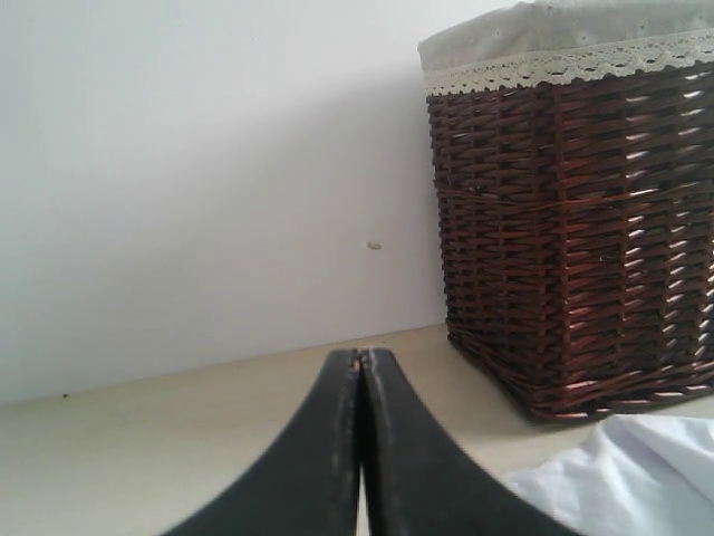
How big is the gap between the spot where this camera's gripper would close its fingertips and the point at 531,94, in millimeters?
367

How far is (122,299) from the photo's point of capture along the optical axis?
661 mm

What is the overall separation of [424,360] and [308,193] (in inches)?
9.61

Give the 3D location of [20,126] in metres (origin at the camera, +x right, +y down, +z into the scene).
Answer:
(-0.360, -0.125, 0.598)

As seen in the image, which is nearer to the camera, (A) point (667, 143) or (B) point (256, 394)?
(A) point (667, 143)

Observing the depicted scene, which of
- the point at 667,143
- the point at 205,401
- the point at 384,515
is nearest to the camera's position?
the point at 384,515

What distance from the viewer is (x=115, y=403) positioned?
62.8cm

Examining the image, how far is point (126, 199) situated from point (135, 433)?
25.7cm

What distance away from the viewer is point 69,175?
24.33 inches

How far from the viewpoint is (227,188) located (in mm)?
653

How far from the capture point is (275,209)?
66.9cm

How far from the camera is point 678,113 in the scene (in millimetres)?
431

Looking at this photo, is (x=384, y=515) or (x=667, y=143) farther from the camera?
(x=667, y=143)

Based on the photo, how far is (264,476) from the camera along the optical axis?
0.235 feet

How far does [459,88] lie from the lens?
52.6 centimetres

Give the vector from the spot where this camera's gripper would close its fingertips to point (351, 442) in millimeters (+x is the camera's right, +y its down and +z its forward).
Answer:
(-2, -1, -34)

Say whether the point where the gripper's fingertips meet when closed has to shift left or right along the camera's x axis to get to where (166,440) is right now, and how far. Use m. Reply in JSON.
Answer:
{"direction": "left", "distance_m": 0.187}

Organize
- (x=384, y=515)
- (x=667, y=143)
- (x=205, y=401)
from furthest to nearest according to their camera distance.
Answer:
(x=205, y=401), (x=667, y=143), (x=384, y=515)

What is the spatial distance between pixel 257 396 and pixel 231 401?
0.091 ft

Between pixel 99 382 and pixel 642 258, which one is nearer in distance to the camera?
pixel 642 258

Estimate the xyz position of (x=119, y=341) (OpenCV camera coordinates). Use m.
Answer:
(-0.285, 0.119, 0.671)

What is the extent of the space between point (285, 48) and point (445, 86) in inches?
7.80

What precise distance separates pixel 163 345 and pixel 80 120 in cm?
27.9

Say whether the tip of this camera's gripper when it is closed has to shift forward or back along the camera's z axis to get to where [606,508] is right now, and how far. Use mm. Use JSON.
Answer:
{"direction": "forward", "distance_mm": 242}

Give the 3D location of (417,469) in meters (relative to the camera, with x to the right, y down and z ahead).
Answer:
(0.008, 0.030, 0.073)

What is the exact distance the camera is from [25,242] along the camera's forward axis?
626mm

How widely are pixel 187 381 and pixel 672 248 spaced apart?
53.1cm
